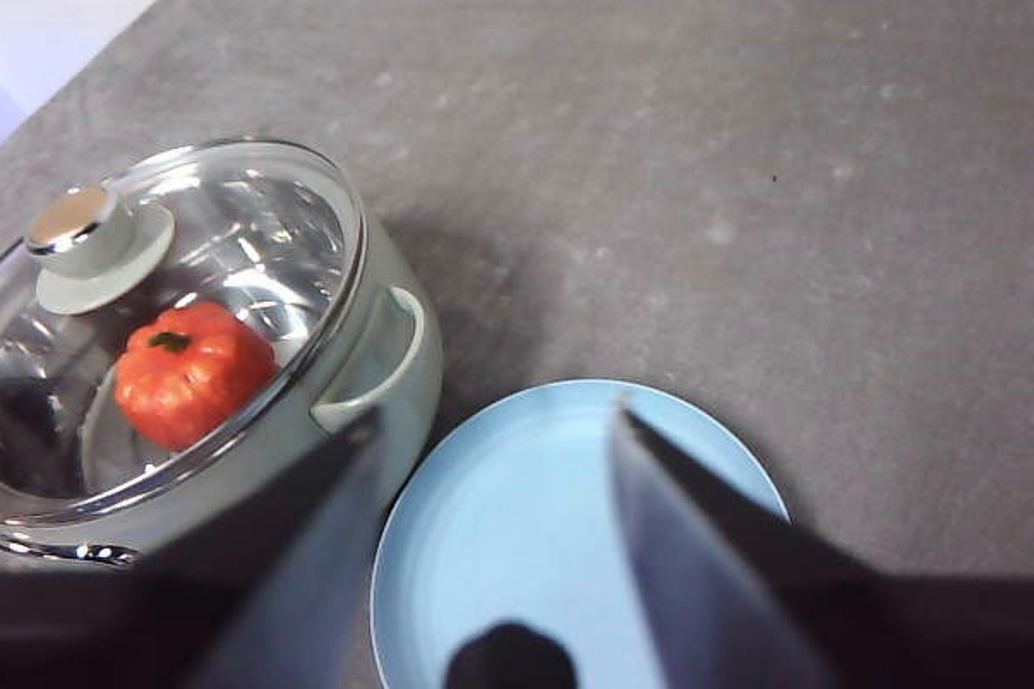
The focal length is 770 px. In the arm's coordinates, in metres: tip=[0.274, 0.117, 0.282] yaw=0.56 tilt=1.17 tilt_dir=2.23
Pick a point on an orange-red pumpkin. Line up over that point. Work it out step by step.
Orange-red pumpkin: pixel (189, 374)
Where the gripper would land: below the image
Gap right in the image ≈ -0.195 m
Gap up in the image ≈ 0.165 m
Image right, in the arm's axes = (cos(yaw), sin(yaw)) = (cos(0.56), sin(0.56)) = (0.847, 0.531)
Image up, in the arm's axes = (-sin(yaw), cos(yaw)) = (-0.531, 0.847)
Move = gap right * image right + gap up * image up = -0.195 * (0.847, 0.531) + 0.165 * (-0.531, 0.847) = (-0.253, 0.036) m
New position = tip + move = (0.274, 0.117) + (-0.253, 0.036) = (0.021, 0.153) m
Distance to move = sqrt((-0.253)^2 + 0.036^2) = 0.256 m
Lined up before moving (within 0.02 m)? 0.256 >= 0.02, so no
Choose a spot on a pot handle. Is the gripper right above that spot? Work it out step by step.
Pot handle: pixel (376, 362)
Where the gripper would land: below the image
Gap right in the image ≈ -0.094 m
Gap up in the image ≈ 0.152 m
Image right, in the arm's axes = (cos(yaw), sin(yaw)) = (cos(0.56), sin(0.56)) = (0.847, 0.531)
Image up, in the arm's axes = (-sin(yaw), cos(yaw)) = (-0.531, 0.847)
Move = gap right * image right + gap up * image up = -0.094 * (0.847, 0.531) + 0.152 * (-0.531, 0.847) = (-0.160, 0.079) m
New position = tip + move = (0.274, 0.117) + (-0.160, 0.079) = (0.114, 0.196) m
Distance to move = sqrt((-0.160)^2 + 0.079^2) = 0.178 m
Lined up (within 0.02 m)? 0.178 >= 0.02, so no
